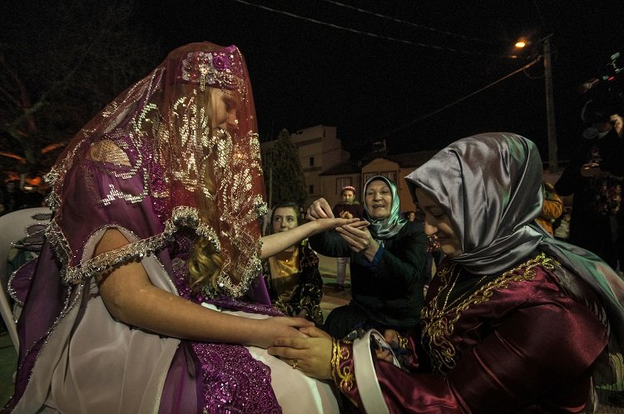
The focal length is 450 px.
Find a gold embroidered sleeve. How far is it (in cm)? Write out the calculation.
Pixel: (343, 365)
Endpoints: (339, 340), (346, 393)
Span in the image = √((346 - 339)² + (393 - 340)²) = 53 px
True span ≈ 10.5 cm
Distance = focal length × true span / span in the image = 450 × 10.5 / 53 = 89.2 cm
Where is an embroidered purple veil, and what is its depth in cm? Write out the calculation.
Pixel: (168, 170)
Endpoints: (66, 282), (248, 77)
Span in the image = √((248 - 66)² + (282 - 77)²) = 274 px
True span ≈ 57.1 cm
Distance = focal length × true span / span in the image = 450 × 57.1 / 274 = 93.8 cm
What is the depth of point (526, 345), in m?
0.815
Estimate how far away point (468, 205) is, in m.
0.938
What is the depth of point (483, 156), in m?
0.957
